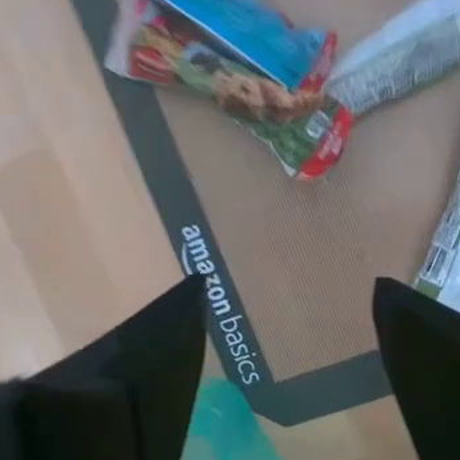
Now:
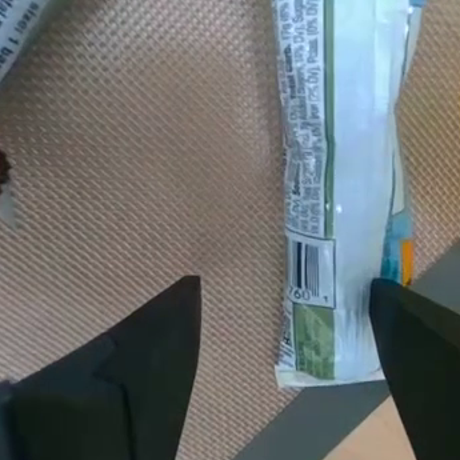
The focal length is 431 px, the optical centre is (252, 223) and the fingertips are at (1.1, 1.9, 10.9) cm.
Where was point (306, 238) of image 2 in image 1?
[442, 244]
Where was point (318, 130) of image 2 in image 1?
out of view
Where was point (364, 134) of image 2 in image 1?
out of view
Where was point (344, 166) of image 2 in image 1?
out of view
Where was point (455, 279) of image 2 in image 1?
out of view
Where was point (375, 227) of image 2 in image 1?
out of view
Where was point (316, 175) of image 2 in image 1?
out of view
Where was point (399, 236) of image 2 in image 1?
out of view
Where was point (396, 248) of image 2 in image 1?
out of view
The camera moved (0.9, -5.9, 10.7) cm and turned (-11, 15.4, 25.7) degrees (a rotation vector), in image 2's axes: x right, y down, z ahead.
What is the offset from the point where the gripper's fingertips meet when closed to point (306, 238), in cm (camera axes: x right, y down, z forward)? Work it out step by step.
Same point in image 1: (442, 244)
Lens distortion: small
Without the rotation = (442, 244) rotated by (11, -15.4, -25.7) degrees = (295, 109)
Disparity in y = 109 - 238 = -129 px
Pixels from centre = 109 - 223 = -114 px
Depth = (focal length × move down - pixels from centre × move ahead) / disparity = (431 × (-5.9) - (-114) × 10.7) / (-129) = (-2542.9 - (-1219.8)) / (-129) = -1323.1 / (-129) = 10.3 cm
Right of the camera = (x - centre x) × depth / focal length = (306 - 252) × 10.3 / 431 = 1.3 cm
Down from the camera = (y - centre y) × depth / focal length = (238 - 223) × 10.3 / 431 = 0.4 cm
Offset = (right, down, depth) - fingertips = (1.3, 0.4, 10.3) - (1.1, 1.9, 10.9) = (0.2, -1.5, -0.6) cm
Between the fingers? maybe
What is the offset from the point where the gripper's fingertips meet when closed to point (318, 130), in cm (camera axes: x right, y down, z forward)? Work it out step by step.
Same point in image 1: out of view, so can't triangulate
Depth ≈ 9.5 cm
Right of the camera = (x - centre x) × depth / focal length = (318 - 252) × 9.5 / 431 = 1.5 cm
Down from the camera = (y - centre y) × depth / focal length = (130 - 223) × 9.5 / 431 = -2.0 cm
Offset = (right, down, depth) - fingertips = (1.5, -2.0, 9.5) - (1.1, 1.9, 10.9) = (0.4, -3.9, -1.4) cm
Between the fingers? no
